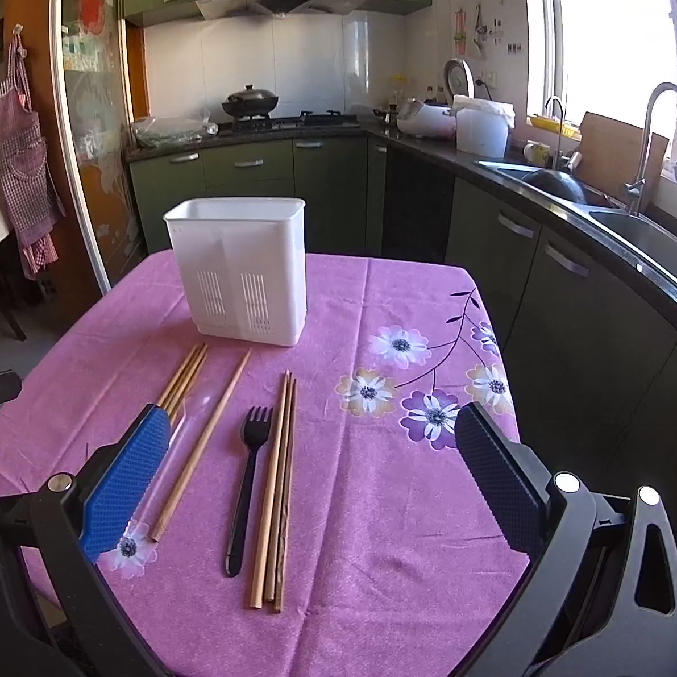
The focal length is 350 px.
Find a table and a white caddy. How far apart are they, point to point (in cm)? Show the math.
Table: pixel (396, 507), depth ≈ 24.1 cm
White caddy: pixel (243, 274), depth ≈ 35.4 cm
Gap in the image plane ≈ 23.7 cm
Depth gap = 35.4 − 24.1 = 11.3 cm
Total distance = √(gap in the image plane² + depth gap²) = √(23.7² + 11.3²) = 26.3 cm
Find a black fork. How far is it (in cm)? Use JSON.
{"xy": [248, 473], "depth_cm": 27.0}
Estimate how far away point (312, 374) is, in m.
0.368
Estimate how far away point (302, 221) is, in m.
0.342
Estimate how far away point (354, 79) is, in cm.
192.9
